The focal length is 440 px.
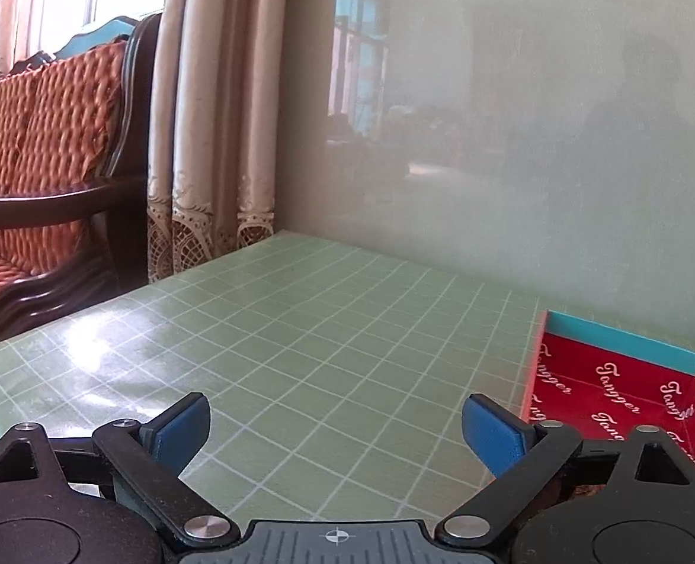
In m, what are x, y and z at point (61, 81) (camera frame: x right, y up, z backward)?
(-0.658, 0.472, -0.791)

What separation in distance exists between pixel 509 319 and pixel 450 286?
95 millimetres

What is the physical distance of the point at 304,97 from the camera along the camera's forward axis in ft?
2.199

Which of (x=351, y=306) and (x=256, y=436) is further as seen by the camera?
(x=351, y=306)

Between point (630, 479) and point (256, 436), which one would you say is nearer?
point (630, 479)

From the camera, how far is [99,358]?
31.0 centimetres

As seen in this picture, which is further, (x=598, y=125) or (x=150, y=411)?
(x=598, y=125)

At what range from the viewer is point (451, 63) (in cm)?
55.1

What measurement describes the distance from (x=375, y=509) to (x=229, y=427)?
0.107 meters

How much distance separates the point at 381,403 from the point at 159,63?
59.2cm

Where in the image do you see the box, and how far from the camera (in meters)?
[628,405], 0.318 meters

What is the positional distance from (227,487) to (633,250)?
1.793 feet

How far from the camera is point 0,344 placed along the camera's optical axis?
0.295m

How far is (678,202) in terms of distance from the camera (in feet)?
1.475

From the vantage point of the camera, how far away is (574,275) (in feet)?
1.789

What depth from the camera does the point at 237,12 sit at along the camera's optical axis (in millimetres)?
581

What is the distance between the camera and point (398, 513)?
0.214 m

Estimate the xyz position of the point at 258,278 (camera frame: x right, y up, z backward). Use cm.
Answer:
(-10.1, 0.4, -49.6)
